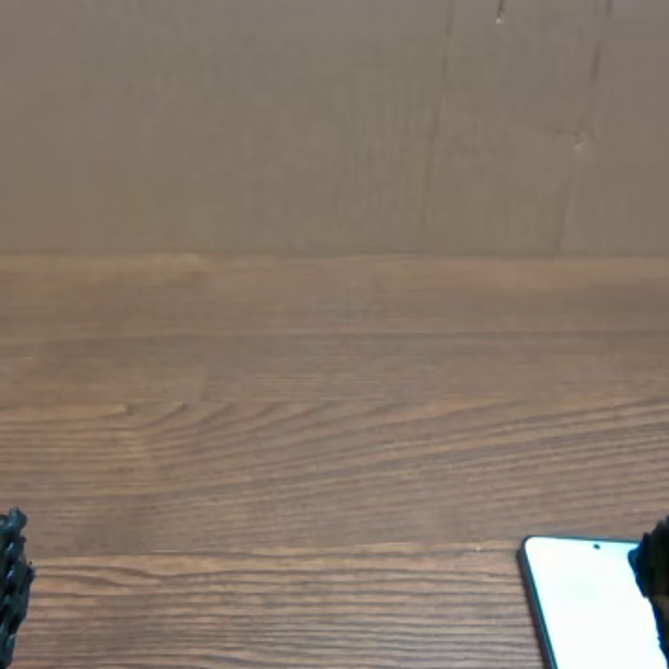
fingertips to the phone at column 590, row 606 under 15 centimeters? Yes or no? No
